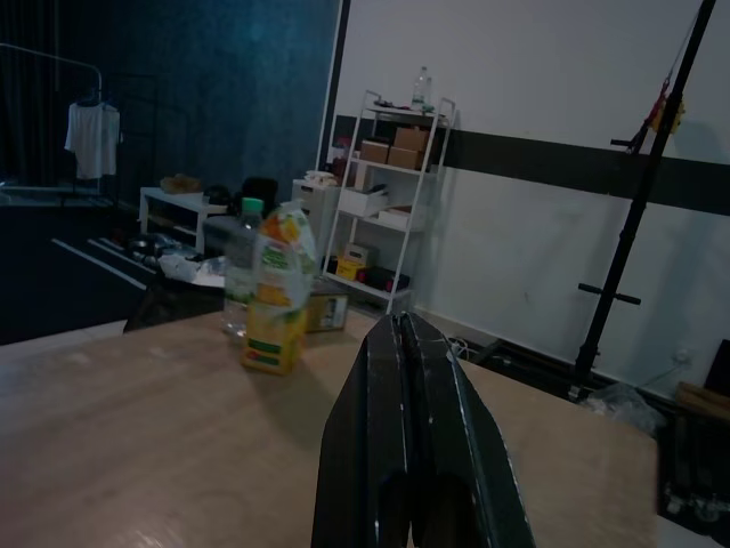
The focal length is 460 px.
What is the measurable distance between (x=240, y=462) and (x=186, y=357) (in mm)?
198

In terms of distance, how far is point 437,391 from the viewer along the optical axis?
0.250 feet

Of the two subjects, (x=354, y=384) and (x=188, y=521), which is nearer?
(x=354, y=384)

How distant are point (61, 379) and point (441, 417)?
49.8cm

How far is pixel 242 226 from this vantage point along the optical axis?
55.8 cm

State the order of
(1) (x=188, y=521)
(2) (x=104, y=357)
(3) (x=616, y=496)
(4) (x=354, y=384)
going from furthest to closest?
(2) (x=104, y=357), (3) (x=616, y=496), (1) (x=188, y=521), (4) (x=354, y=384)

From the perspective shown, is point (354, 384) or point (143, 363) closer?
point (354, 384)

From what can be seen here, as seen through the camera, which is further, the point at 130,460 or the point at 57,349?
the point at 57,349

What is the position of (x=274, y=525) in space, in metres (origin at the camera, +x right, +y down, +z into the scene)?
(-0.066, 0.182, 0.327)

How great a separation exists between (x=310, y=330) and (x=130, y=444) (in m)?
0.322

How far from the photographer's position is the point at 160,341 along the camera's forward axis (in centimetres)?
56.7

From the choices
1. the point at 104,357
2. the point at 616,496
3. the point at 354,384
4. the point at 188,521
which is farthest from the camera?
the point at 104,357

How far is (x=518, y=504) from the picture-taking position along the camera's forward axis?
0.206ft

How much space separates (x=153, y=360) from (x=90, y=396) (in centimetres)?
9.4

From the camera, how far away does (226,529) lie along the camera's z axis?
1.036 ft

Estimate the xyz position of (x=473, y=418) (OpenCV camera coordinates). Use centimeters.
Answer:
(1.8, 2.3, 7.3)

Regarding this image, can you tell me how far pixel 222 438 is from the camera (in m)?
0.412

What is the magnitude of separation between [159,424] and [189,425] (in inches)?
1.06

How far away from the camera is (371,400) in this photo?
74 millimetres

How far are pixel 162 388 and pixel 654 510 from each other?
49.5 cm

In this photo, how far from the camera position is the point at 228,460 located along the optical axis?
1.264 feet

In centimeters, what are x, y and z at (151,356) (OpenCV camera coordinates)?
(-25.0, 9.6, 52.8)

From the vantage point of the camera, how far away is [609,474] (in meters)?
0.463
